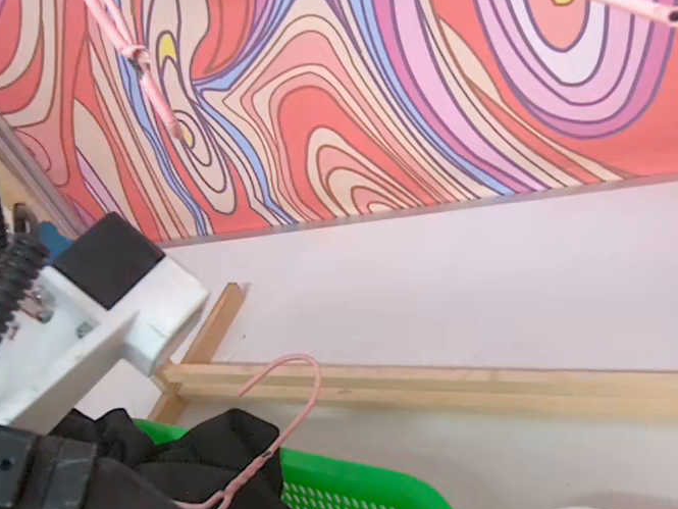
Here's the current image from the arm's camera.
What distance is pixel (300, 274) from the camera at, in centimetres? 80.8 centimetres
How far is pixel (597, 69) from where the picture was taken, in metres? 0.661 metres
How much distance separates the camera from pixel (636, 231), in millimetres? 638 millimetres
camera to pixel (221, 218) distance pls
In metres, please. 0.958 metres
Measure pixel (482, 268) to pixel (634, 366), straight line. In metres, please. 0.197 metres
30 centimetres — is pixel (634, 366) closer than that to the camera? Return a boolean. False
